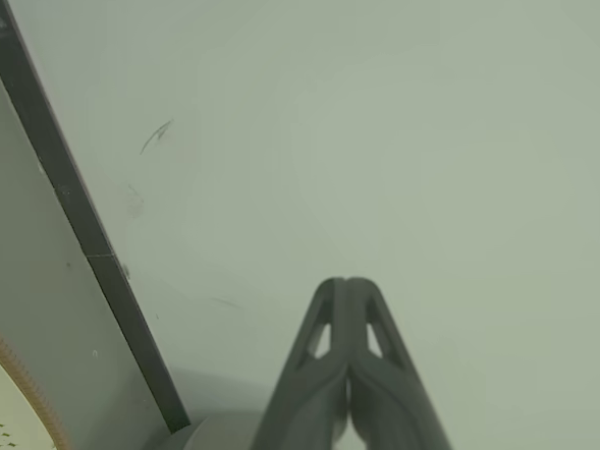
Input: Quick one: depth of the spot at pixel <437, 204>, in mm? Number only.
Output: 573
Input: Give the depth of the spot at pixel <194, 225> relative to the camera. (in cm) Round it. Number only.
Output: 67
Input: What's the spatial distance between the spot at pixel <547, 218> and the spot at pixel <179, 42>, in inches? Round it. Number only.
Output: 18
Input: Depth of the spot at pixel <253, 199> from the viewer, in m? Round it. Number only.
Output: 0.63
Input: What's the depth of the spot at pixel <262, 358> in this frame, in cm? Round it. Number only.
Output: 76
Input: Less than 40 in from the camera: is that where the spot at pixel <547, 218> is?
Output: Yes.
